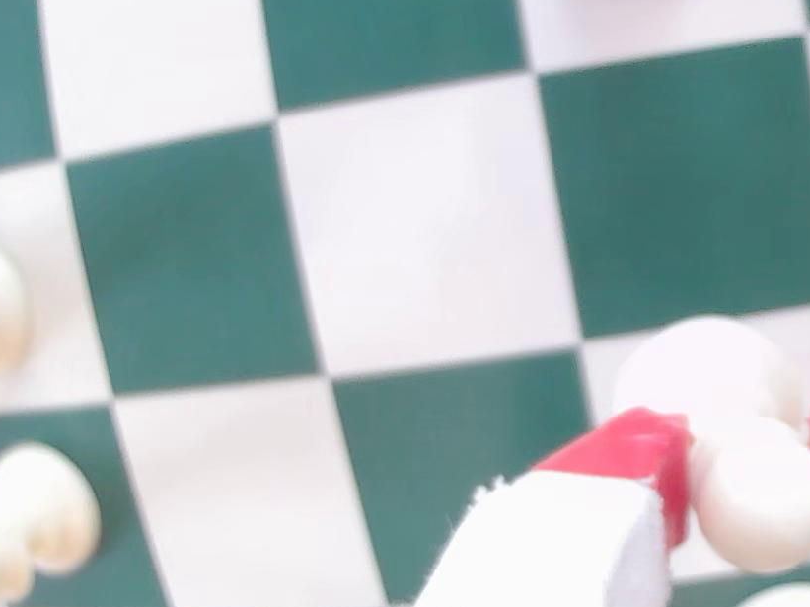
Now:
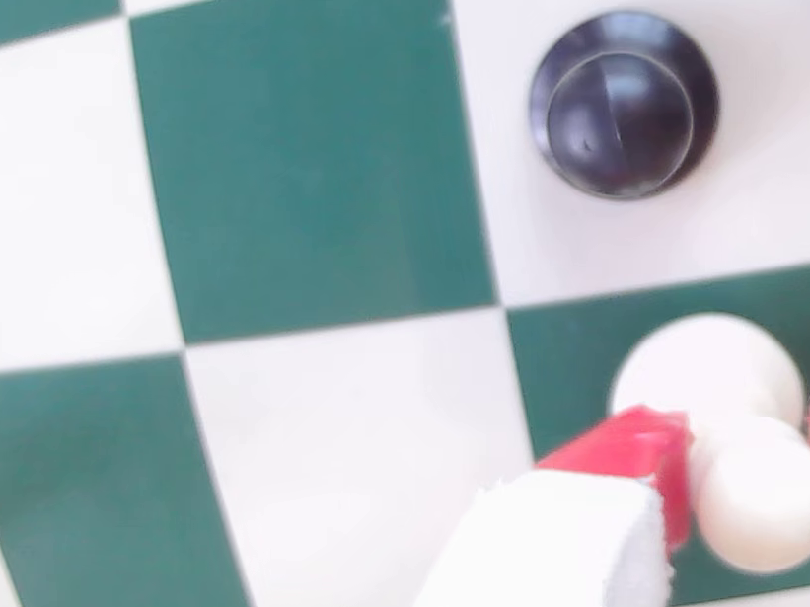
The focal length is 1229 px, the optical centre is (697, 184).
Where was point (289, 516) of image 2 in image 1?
[352, 256]
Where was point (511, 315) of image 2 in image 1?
[542, 80]
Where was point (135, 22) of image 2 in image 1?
out of view
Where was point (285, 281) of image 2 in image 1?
[361, 59]
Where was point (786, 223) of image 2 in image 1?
[751, 6]
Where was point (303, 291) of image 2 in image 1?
[375, 66]
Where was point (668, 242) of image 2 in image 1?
[657, 21]
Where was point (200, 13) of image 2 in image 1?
out of view
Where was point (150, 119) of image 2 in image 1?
out of view
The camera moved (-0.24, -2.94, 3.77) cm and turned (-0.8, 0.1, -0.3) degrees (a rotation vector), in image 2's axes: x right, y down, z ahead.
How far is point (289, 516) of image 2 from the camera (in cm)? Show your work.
Match in image 1: (352, 256)
Lens distortion: too large to triangulate
Depth: about 12.4 cm
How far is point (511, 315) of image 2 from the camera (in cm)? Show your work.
Match in image 1: (542, 80)
Lens distortion: small
With the camera's turn undone = (542, 80) rotated by (0.8, -0.1, 0.3) degrees = (540, 62)
Parallax in y = 62 - 315 = -253 px
Pixels from centre = 62 - 184 = -122 px
Depth = (focal length * move down - pixels from centre * move ahead) / parallax = (1229 * (-2.94) - (-122) * 3.77) / (-253) = (-3613.26 - (-459.94)) / (-253) = -3153.32 / (-253) = 12.5 cm
